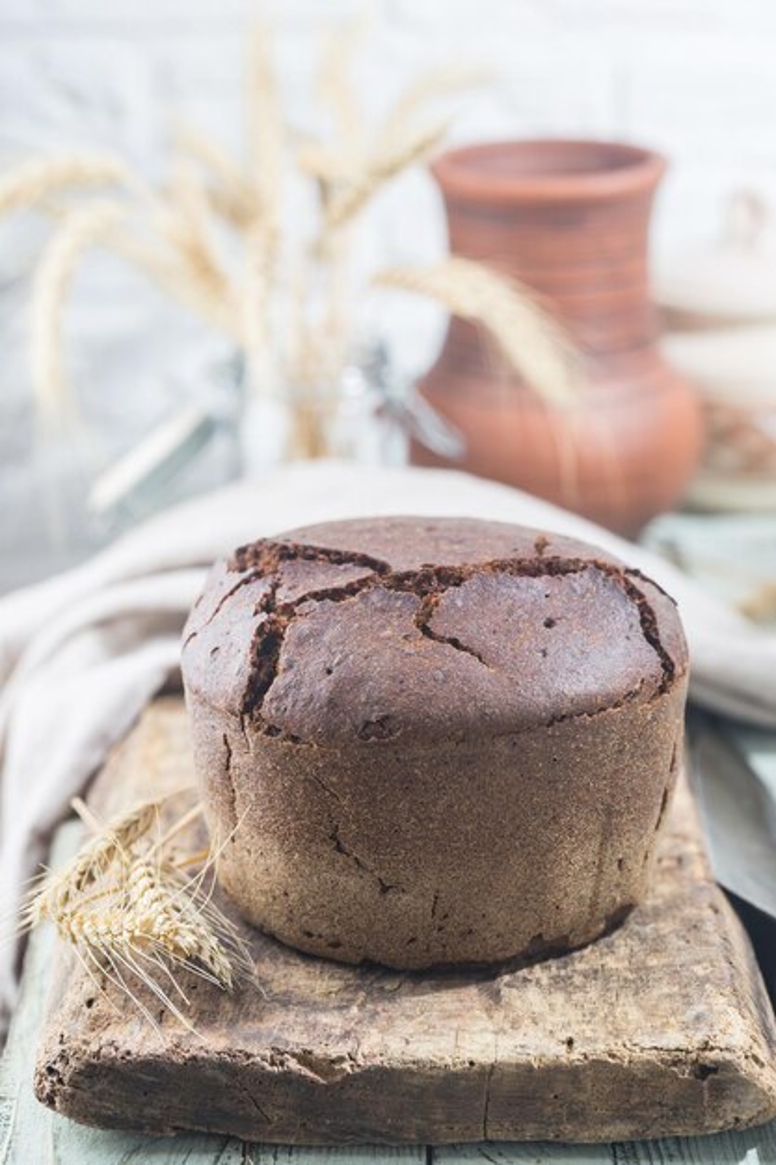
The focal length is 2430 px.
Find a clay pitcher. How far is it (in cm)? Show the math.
Location: (596, 304)
Edge pixels: (533, 144), (603, 523)
Span in pixels = √((603 − 533)² + (523 − 144)²) = 385 px
True span ≈ 19.7 cm
Distance from the camera = focal length × true span ÷ span in pixels = 2430 × 19.7 ÷ 385 = 124.3 cm
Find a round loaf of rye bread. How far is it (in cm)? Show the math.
Location: (432, 737)
Edge pixels: (190, 708), (678, 763)
Span in pixels = √((678 − 190)² + (763 − 708)²) = 491 px
True span ≈ 15.5 cm
Distance from the camera = focal length × true span ÷ span in pixels = 2430 × 15.5 ÷ 491 = 76.7 cm
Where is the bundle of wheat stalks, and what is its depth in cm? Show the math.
Location: (142, 907)
Edge pixels: (73, 803), (224, 989)
Span in pixels = √((224 − 73)² + (989 − 803)²) = 240 px
True span ≈ 7.6 cm
Distance from the camera = focal length × true span ÷ span in pixels = 2430 × 7.6 ÷ 240 = 77.0 cm
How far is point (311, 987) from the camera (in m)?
0.774
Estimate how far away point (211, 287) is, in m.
1.244
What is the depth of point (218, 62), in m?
1.546
